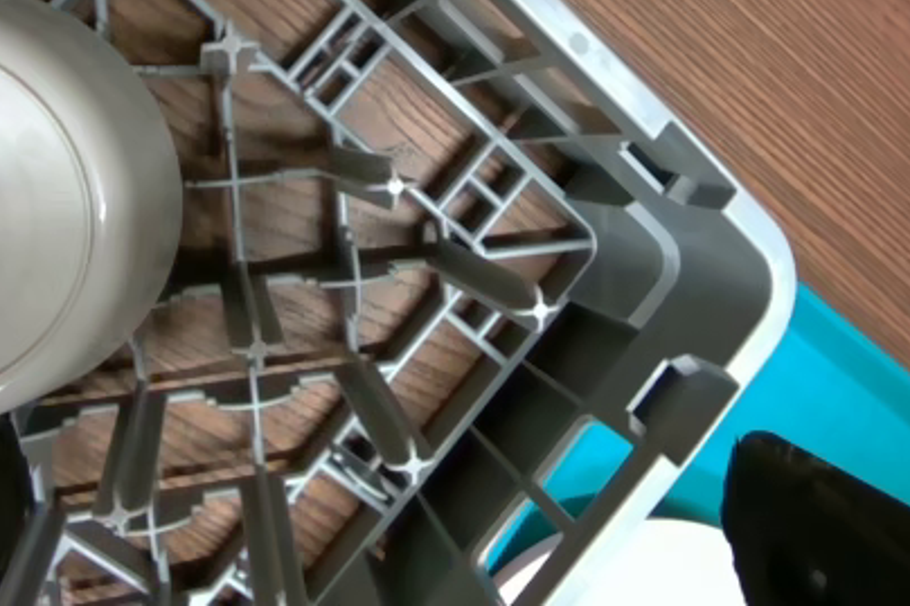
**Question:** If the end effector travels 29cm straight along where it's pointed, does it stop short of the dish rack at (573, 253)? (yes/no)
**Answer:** no

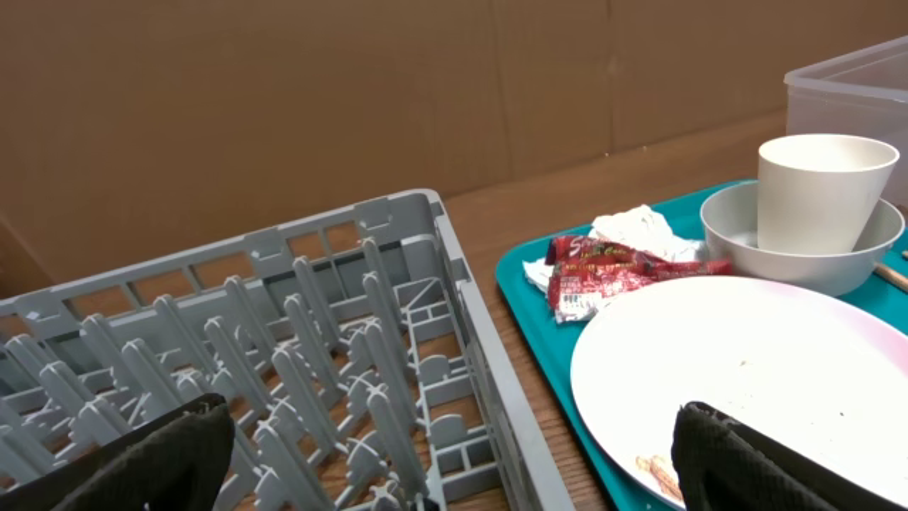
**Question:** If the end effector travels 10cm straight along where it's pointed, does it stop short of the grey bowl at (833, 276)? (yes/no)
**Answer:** yes

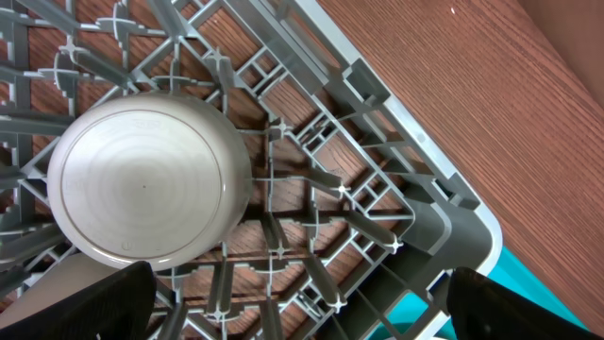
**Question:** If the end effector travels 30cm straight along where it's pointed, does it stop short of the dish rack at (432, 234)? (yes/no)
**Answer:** no

